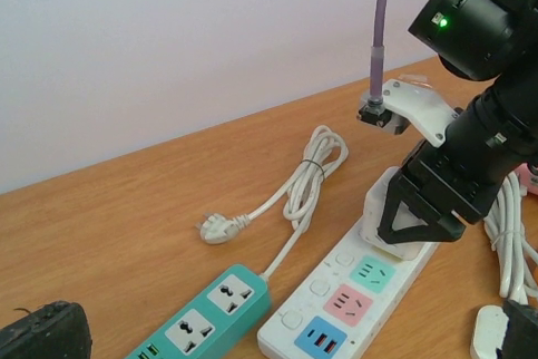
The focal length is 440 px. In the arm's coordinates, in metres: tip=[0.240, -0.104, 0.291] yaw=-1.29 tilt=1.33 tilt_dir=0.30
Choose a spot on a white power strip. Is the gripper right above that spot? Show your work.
White power strip: pixel (320, 332)
Going straight down, the gripper lands: below the image
Gap right in the image ≈ 0.005 m
Gap up in the image ≈ 0.150 m
Image right, in the arm's axes = (cos(yaw), sin(yaw)) = (cos(-1.29), sin(-1.29)) = (0.277, -0.961)
Image up, in the arm's axes = (-sin(yaw), cos(yaw)) = (0.961, 0.277)
Move = gap right × image right + gap up × image up = 0.005 × (0.277, -0.961) + 0.150 × (0.961, 0.277) = (0.146, 0.037) m
New position = tip + move = (0.240, -0.104) + (0.146, 0.037) = (0.386, -0.067) m
Length of the move = √(0.146² + 0.037²) = 0.151 m
Lined up (within 0.02 m)? 0.151 ≥ 0.02, so no
